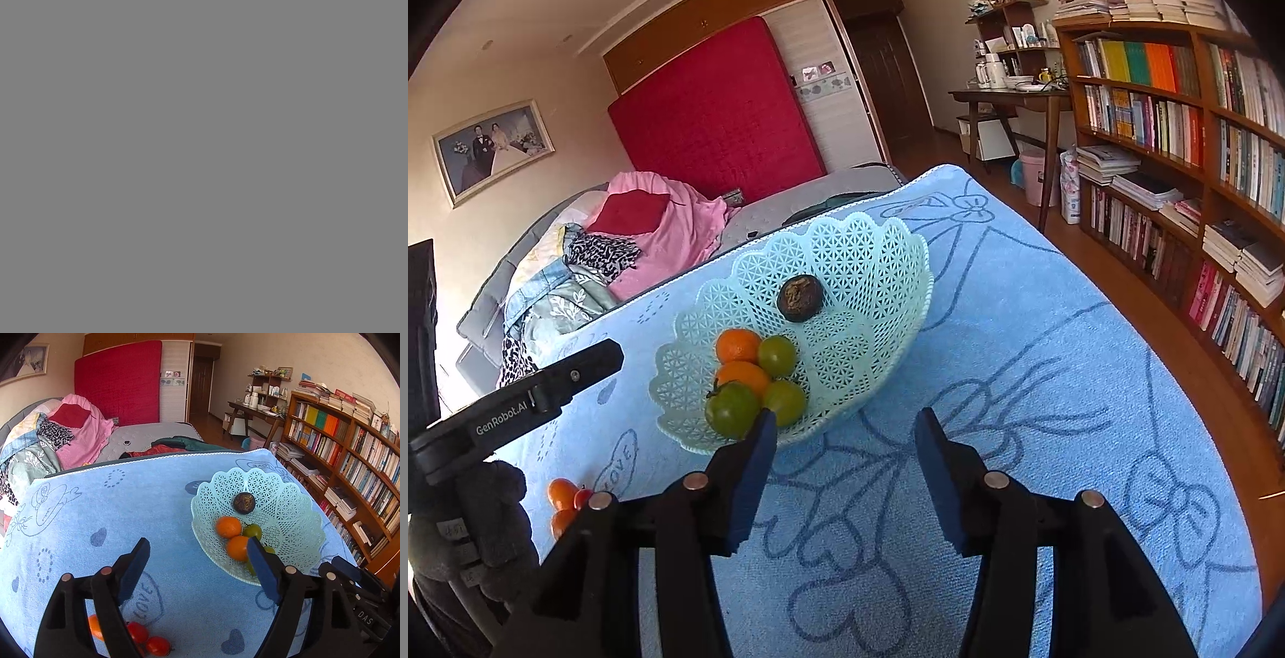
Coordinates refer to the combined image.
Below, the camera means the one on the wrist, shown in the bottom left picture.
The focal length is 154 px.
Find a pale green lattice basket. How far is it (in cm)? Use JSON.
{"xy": [295, 508], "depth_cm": 24.8}
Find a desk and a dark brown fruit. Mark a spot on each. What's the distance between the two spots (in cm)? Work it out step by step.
Desk: pixel (256, 413), depth ≈ 159.7 cm
Dark brown fruit: pixel (244, 503), depth ≈ 26.0 cm
Offset across the image ≈ 124.4 cm
Depth offset = 159.7 - 26.0 = 133.7 cm
Distance = sqrt(offset across the image^2 + depth offset^2) = sqrt(124.4^2 + 133.7^2) = 182.6 cm
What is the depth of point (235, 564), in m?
0.186
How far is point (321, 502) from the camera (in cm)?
112.7
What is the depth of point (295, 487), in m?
0.252
